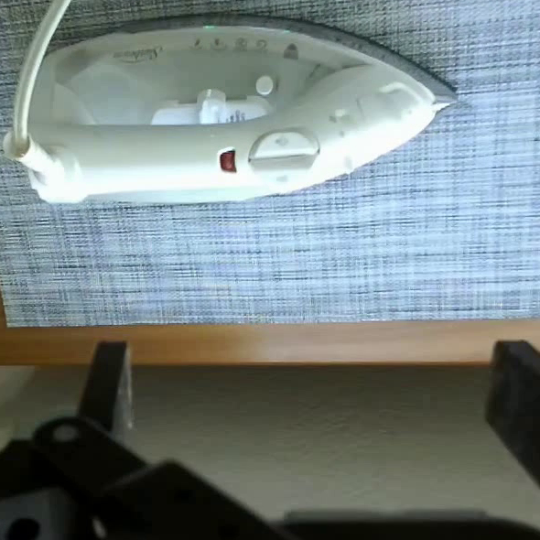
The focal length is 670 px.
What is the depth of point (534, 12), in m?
0.384
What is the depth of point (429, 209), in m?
0.450
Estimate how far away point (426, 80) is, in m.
0.383
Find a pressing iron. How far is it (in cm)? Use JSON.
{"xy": [191, 109], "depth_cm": 38.8}
